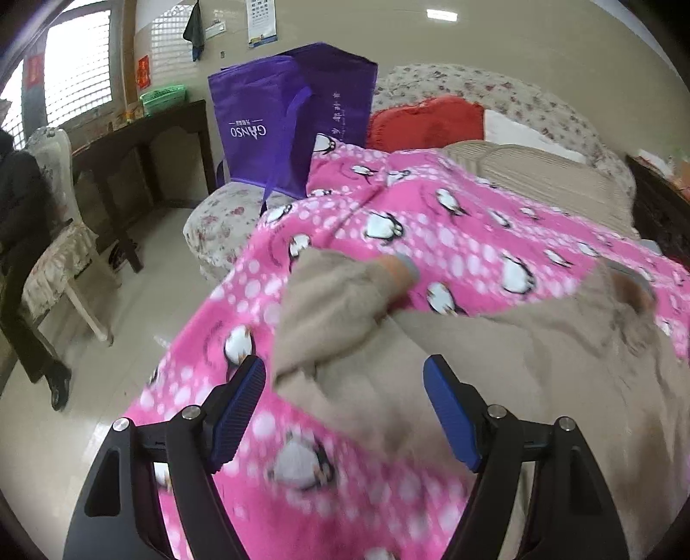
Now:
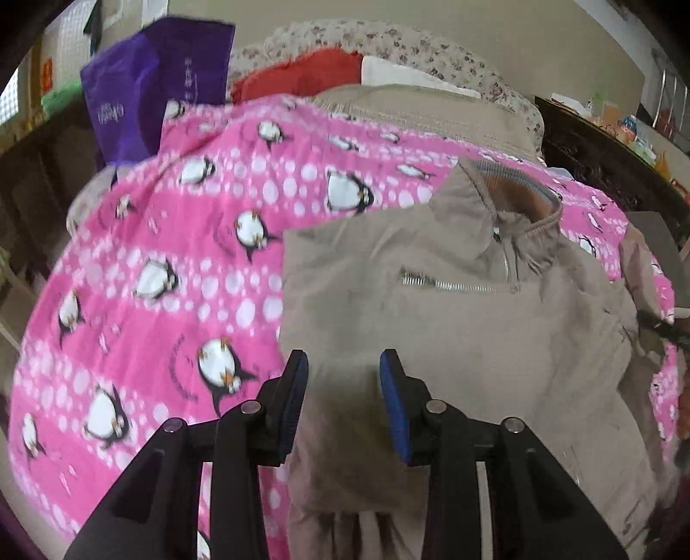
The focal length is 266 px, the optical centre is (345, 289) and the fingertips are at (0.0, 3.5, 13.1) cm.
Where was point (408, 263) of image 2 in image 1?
[560, 346]
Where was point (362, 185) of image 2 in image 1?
[529, 273]
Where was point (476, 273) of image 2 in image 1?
[599, 356]
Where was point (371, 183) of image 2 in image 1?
[534, 271]
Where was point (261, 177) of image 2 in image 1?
[450, 250]
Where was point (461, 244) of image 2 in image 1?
[592, 332]
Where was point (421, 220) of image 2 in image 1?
[569, 311]
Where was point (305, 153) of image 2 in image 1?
[482, 231]
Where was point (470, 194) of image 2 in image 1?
[603, 291]
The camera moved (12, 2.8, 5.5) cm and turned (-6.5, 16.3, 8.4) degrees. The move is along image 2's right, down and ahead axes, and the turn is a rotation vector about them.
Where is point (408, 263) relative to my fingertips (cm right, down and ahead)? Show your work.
In image 1: (560, 346)
Lens distortion: too large to triangulate
Estimated depth ~ 23.1 cm
Right of the camera ~ 5.7 cm
Down from the camera ~ -2.3 cm
Offset = (right, down, depth) - fingertips = (5.7, -2.3, 23.1) - (0.0, 3.5, 13.1) = (5.7, -5.8, 10.0) cm
Would closing now pinch that exact spot? no
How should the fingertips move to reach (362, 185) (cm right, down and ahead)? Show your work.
In image 1: (529, 273)
Lens distortion: too large to triangulate
Estimated depth ~ 26.9 cm
Right of the camera ~ 1.9 cm
Down from the camera ~ -11.1 cm
Offset = (right, down, depth) - fingertips = (1.9, -11.1, 26.9) - (0.0, 3.5, 13.1) = (1.9, -14.6, 13.8) cm
Would closing now pinch that exact spot? no
